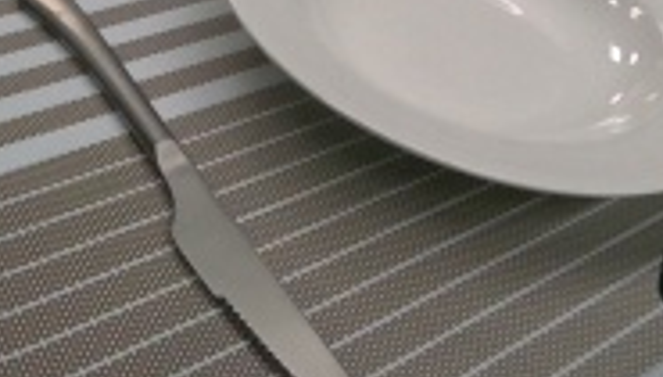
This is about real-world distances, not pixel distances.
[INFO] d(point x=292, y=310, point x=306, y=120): 8.5 centimetres
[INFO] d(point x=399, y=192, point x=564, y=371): 7.6 centimetres
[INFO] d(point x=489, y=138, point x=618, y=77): 9.2 centimetres
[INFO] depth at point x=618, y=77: 33.1 centimetres
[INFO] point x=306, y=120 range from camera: 29.2 centimetres
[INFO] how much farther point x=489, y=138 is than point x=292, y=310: 3.6 centimetres
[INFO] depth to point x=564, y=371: 24.7 centimetres
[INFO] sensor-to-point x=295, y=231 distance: 25.7 centimetres
